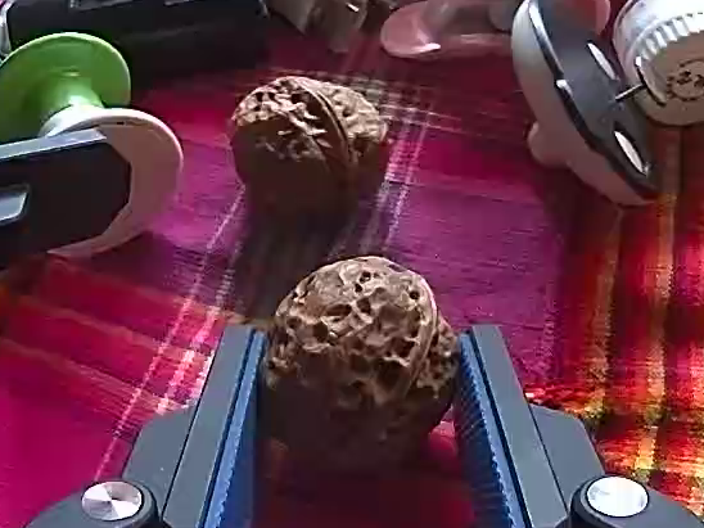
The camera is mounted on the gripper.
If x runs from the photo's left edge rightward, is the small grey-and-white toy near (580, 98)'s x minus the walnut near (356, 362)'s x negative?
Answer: no
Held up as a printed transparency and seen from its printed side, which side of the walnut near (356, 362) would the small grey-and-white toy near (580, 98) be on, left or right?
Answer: right
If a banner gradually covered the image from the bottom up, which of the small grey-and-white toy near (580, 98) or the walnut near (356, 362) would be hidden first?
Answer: the walnut
